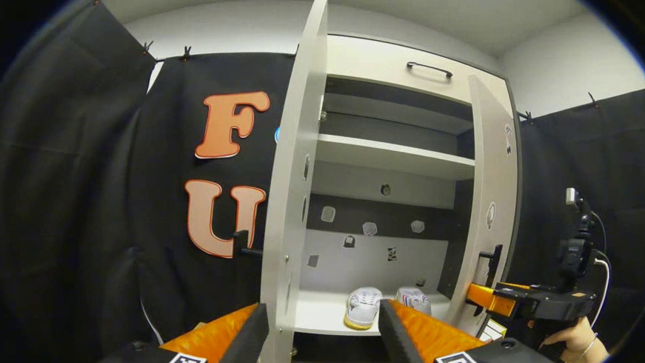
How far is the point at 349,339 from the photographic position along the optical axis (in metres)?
0.573

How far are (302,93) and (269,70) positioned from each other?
0.860m

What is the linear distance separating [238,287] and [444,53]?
1083mm

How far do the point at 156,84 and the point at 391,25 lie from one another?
1431 millimetres

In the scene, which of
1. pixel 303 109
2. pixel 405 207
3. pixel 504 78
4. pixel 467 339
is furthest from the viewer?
pixel 405 207

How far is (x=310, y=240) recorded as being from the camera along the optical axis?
712 millimetres

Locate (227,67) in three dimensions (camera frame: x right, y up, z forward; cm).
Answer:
(-40.9, 57.1, 86.7)

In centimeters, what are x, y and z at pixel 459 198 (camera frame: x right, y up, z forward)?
(46.2, -5.9, 70.3)

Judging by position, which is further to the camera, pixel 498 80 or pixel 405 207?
pixel 405 207

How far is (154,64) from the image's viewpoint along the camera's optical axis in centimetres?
72.7

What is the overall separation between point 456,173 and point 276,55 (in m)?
0.906

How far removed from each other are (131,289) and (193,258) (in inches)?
12.43

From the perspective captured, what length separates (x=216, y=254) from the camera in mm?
773

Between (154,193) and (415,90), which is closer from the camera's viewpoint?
(415,90)

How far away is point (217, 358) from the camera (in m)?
0.067

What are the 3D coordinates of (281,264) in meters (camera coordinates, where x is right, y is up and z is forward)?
(-0.034, -0.076, 0.180)

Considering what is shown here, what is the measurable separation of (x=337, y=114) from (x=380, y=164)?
0.231 m

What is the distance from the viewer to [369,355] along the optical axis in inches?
19.11

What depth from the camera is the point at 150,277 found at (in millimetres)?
673

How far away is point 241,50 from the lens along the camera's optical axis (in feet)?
3.093

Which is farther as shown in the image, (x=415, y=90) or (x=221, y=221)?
(x=221, y=221)

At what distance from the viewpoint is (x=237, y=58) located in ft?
2.915

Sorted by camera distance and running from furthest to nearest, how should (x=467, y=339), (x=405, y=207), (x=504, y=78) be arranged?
(x=405, y=207) → (x=504, y=78) → (x=467, y=339)
